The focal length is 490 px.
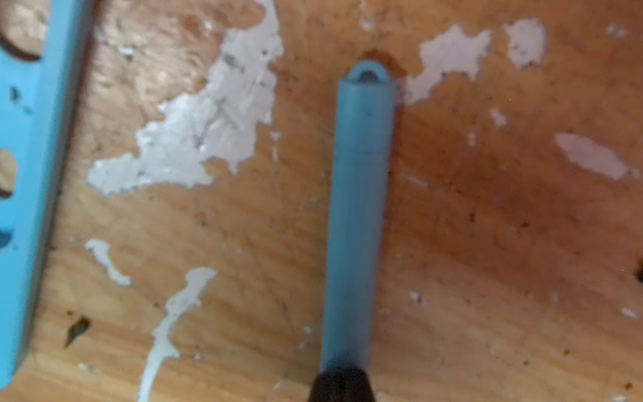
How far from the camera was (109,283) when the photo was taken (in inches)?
3.70

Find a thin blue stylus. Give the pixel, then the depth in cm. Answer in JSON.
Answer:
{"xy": [358, 221], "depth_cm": 8.2}

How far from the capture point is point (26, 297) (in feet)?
0.31

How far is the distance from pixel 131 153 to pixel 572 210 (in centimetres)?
7.4

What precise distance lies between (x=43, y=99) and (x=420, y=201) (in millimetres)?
61

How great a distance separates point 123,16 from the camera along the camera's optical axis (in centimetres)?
7.1

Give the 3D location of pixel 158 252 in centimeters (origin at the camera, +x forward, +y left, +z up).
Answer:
(9.0, 2.8, -0.8)

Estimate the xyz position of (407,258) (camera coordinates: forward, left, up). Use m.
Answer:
(0.090, -0.016, -0.009)

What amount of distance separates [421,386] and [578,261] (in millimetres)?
39

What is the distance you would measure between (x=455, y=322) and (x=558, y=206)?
28 millimetres

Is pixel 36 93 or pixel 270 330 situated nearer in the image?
pixel 36 93

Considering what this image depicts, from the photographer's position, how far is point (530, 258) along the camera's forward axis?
0.293 feet

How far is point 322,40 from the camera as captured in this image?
71 millimetres

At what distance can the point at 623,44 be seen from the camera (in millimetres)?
70

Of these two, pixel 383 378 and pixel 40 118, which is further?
pixel 383 378

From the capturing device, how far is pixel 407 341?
3.90 inches

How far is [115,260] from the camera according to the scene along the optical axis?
92 mm
